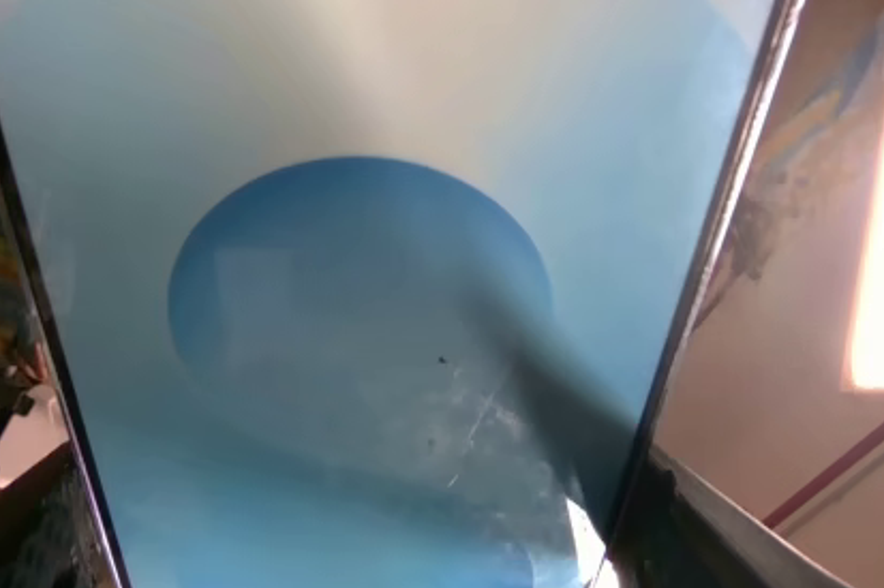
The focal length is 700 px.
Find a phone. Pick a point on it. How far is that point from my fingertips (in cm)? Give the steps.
Where the fingertips would meet: at (354, 474), depth ≈ 9.5 cm
Phone: at (371, 73), depth ≈ 6.3 cm
Ahead = object depth - fingertip depth = 6.3 - 9.5 = -3.2 cm
Right of the fingertips ≈ 0.2 cm
Down from the fingertips ≈ -4.8 cm
Total distance = √(ahead² + right² + down²) = √((-3.2)² + 0.2² + (-4.8)²) = 5.8 cm
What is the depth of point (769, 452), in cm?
241.2
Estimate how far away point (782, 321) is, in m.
2.324
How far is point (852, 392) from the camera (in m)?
2.088
